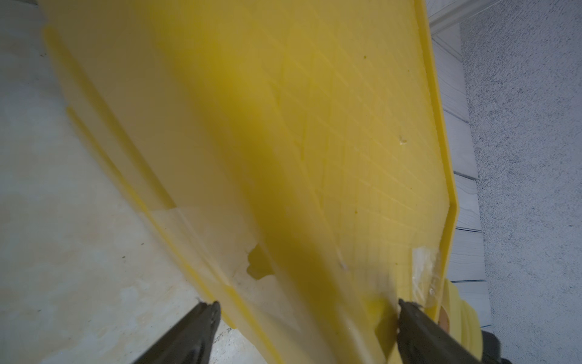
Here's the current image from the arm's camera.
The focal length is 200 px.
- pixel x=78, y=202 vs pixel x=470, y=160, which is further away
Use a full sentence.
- From the camera's viewpoint, the farther of pixel x=78, y=202 and pixel x=470, y=160 is pixel x=470, y=160.
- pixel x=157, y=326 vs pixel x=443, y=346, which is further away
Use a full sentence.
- From the camera's viewpoint, the farther of pixel x=157, y=326 and pixel x=443, y=346 is pixel x=157, y=326.
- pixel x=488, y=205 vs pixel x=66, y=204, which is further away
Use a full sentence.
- From the camera's viewpoint, the farther of pixel x=488, y=205 and pixel x=66, y=204 is pixel x=488, y=205.
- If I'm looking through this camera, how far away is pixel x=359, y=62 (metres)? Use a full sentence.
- The camera depth at pixel x=359, y=62 is 0.075 m.
